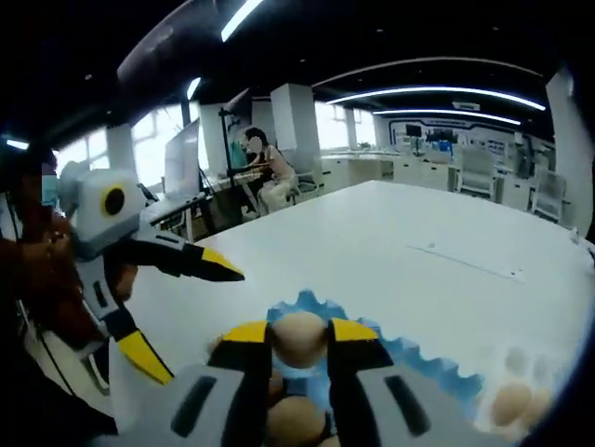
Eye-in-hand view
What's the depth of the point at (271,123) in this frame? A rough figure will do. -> 452 cm
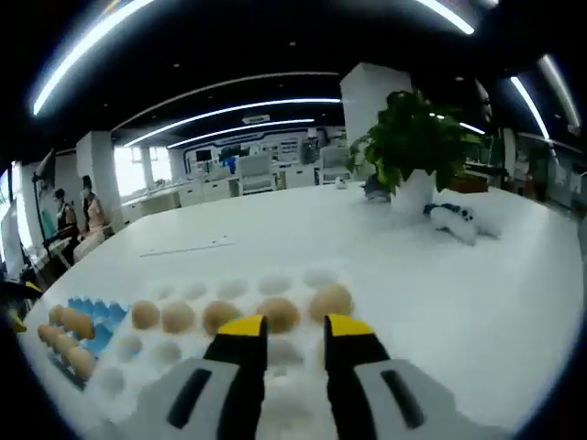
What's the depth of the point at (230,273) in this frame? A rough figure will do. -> 31 cm
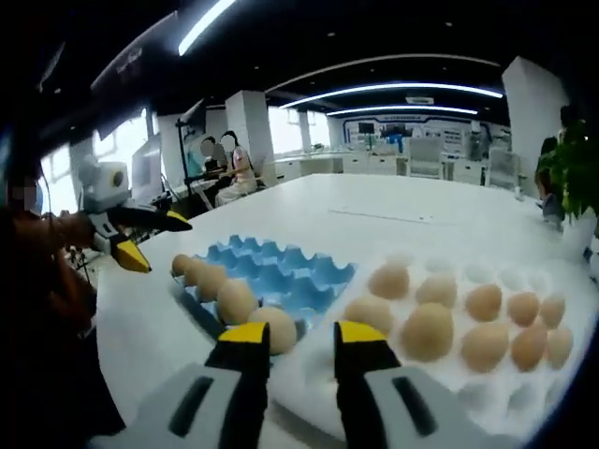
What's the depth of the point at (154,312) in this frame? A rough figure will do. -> 21 cm
